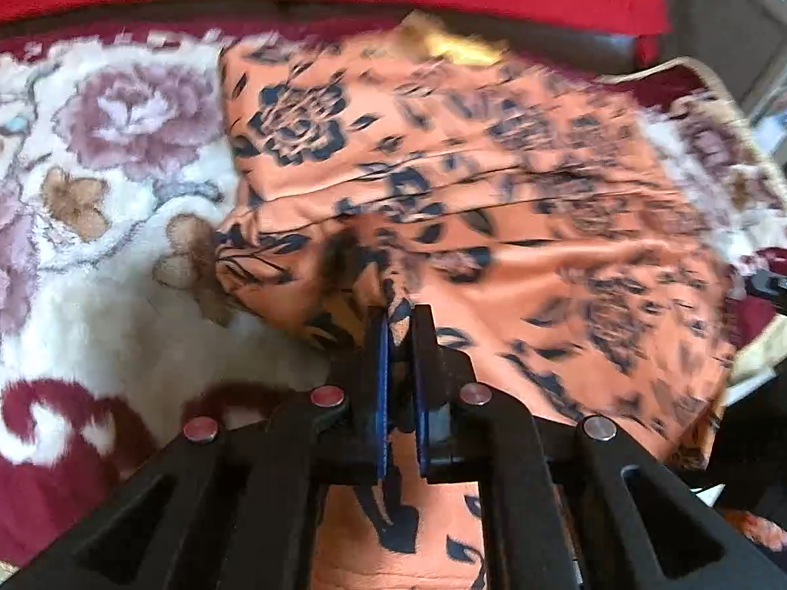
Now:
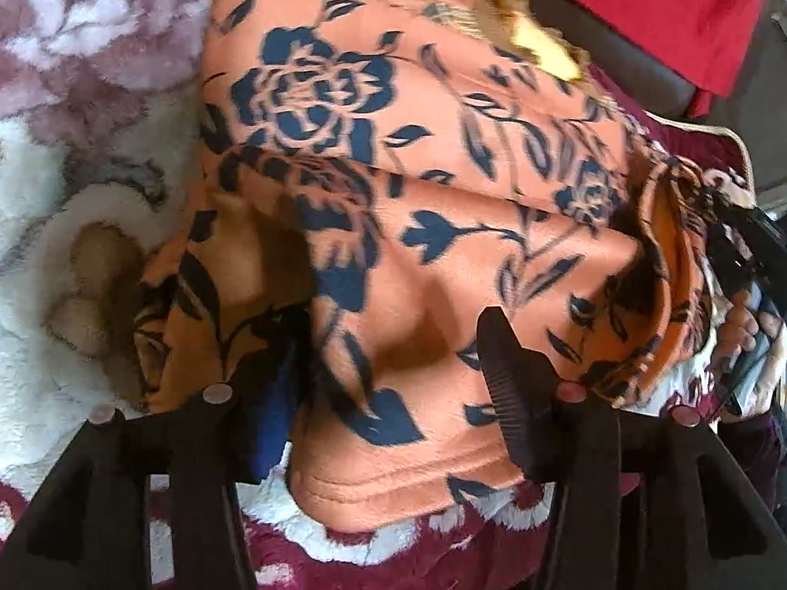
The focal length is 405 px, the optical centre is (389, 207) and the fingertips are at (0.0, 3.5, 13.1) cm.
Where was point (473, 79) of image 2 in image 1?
[402, 81]
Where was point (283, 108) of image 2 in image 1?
[281, 126]
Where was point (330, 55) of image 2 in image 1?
[302, 93]
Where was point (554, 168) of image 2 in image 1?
[476, 114]
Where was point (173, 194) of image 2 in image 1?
[226, 194]
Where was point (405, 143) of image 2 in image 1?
[363, 127]
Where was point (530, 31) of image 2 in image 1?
[445, 42]
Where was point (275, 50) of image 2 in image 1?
[268, 99]
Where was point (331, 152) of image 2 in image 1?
[316, 143]
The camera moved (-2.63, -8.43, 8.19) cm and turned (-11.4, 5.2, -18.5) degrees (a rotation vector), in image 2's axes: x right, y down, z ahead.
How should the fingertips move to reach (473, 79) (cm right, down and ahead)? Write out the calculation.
Match in image 1: (402, 81)
Lens distortion: small
Without the rotation = (402, 81) rotated by (11.4, -5.2, 18.5) degrees = (422, -7)
Parallax in y = -7 - 79 = -86 px
Pixels from centre = -7 - 207 = -214 px
Depth = (focal length · move down - pixels from centre · move ahead) / parallax = (405 · (-8.43) - (-214) · 8.19) / (-86) = (-3414.15 - (-1752.66)) / (-86) = -1661.49 / (-86) = 19.3 cm
Right of the camera ≈ 4.2 cm
Down from the camera ≈ -6.4 cm
From the fingertips = (right, down, depth) - fingertips = (4.2, -6.4, 19.3) - (0.0, 3.5, 13.1) = (4.2, -9.9, 6.2) cm
Between the fingers? no
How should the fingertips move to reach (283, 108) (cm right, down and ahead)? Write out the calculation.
Match in image 1: (281, 126)
Lens distortion: small
Without the rotation = (281, 126) rotated by (11.4, -5.2, 18.5) degrees = (280, -5)
Parallax in y = -5 - 108 = -113 px
Pixels from centre = -5 - 207 = -212 px
Depth = (focal length · move down - pixels from centre · move ahead) / parallax = (405 · (-8.43) - (-212) · 8.19) / (-113) = (-3414.15 - (-1736.28)) / (-113) = -1677.87 / (-113) = 14.8 cm
Right of the camera ≈ -4.0 cm
Down from the camera ≈ -3.8 cm
From the fingertips = (right, down, depth) - fingertips = (-4.0, -3.8, 14.8) - (0.0, 3.5, 13.1) = (-4.0, -7.3, 1.7) cm
Between the fingers? no
